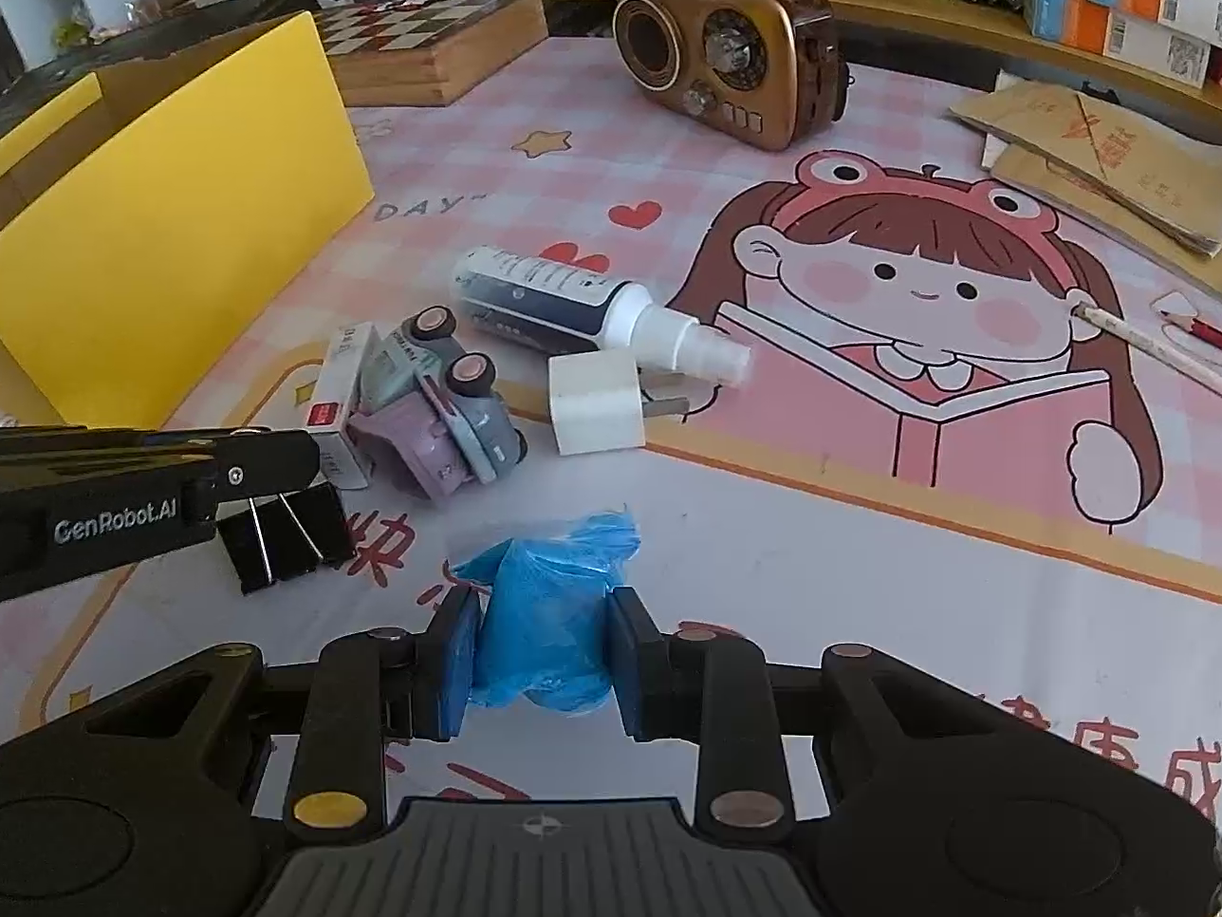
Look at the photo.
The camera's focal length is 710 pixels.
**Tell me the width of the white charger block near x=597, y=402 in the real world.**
2.9 cm.

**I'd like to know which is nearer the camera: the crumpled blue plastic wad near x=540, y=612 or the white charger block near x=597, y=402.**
The crumpled blue plastic wad.

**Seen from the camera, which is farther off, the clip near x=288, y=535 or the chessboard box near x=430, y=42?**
The chessboard box.

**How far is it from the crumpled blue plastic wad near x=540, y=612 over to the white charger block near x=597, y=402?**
9.5 cm.

